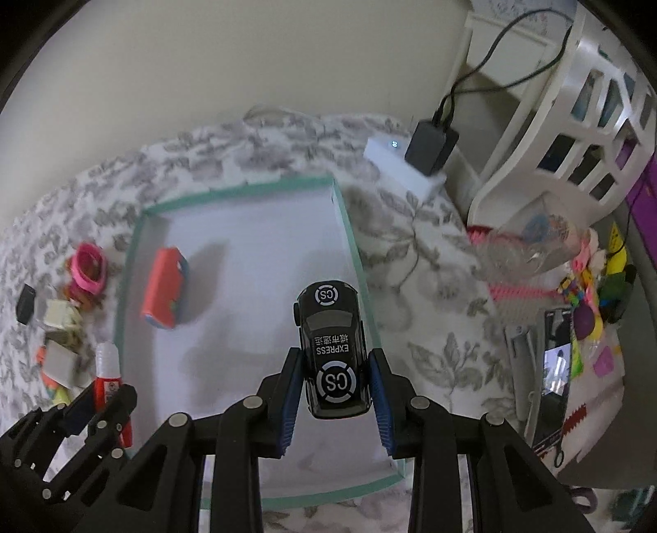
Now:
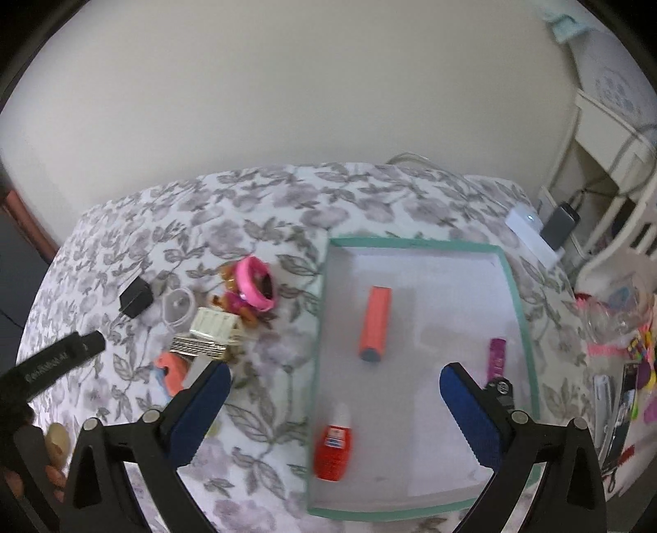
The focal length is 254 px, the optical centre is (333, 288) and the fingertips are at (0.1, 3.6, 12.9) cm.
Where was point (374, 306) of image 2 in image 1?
[156, 269]
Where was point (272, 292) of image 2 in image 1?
[101, 273]
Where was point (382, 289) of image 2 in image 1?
[165, 250]
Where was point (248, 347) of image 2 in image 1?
[87, 330]
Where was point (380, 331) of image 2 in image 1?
[157, 295]
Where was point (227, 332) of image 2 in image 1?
[68, 319]
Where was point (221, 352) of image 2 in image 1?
[67, 339]
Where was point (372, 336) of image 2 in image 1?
[148, 302]
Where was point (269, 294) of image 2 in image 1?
[97, 276]
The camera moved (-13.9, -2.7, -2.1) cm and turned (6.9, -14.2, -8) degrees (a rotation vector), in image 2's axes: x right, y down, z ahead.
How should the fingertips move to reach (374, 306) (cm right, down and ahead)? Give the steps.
In image 1: (156, 269)
Lens distortion: too large to triangulate
Estimated depth ≈ 23.1 cm
Right of the camera = (x - centre x) * depth / focal length = (374 - 333) * 23.1 / 254 = 3.7 cm
Down from the camera = (y - centre y) * depth / focal length = (306 - 288) * 23.1 / 254 = 1.6 cm
Offset = (right, down, depth) - fingertips = (3.7, 1.6, 23.1) - (0.1, 3.6, 12.9) = (3.6, -2.0, 10.2) cm
Between the fingers? no
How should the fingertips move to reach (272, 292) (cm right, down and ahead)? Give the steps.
In image 1: (101, 273)
Lens distortion: too large to triangulate
Estimated depth ≈ 28.3 cm
Right of the camera ≈ -7.0 cm
Down from the camera ≈ 0.4 cm
Offset = (right, down, depth) - fingertips = (-7.0, 0.4, 28.3) - (0.1, 3.6, 12.9) = (-7.1, -3.2, 15.4) cm
Between the fingers? no
